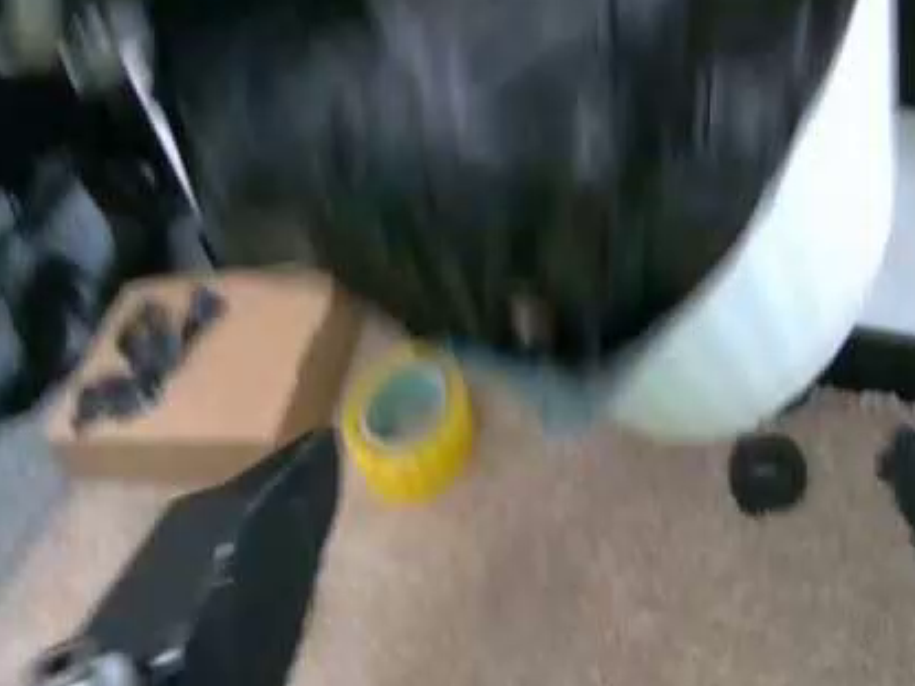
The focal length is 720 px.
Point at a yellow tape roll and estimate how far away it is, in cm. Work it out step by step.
Location: (406, 420)
Endpoints: (374, 367), (450, 481)
Size in the image = √((450 − 374)² + (481 − 367)²) = 137 px
Real size ≈ 13.2 cm
Depth = focal length × real size ÷ size in the image = 720 × 13.2 ÷ 137 = 69.4 cm
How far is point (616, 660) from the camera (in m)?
0.563
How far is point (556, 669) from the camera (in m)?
0.571
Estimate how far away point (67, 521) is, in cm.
80.0
